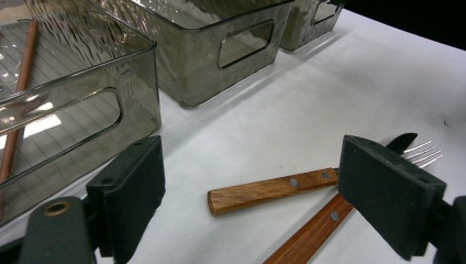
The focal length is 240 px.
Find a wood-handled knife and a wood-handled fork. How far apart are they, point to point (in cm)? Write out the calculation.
Wood-handled knife: pixel (275, 190), depth ≈ 16.5 cm
Wood-handled fork: pixel (312, 233), depth ≈ 14.8 cm
Difference in the image plane ≈ 3.1 cm
Depth difference = 16.5 − 14.8 = 1.7 cm
Distance = √(difference in the image plane² + depth difference²) = √(3.1² + 1.7²) = 3.5 cm
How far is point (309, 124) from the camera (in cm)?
23.4
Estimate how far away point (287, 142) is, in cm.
21.3
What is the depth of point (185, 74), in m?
0.197
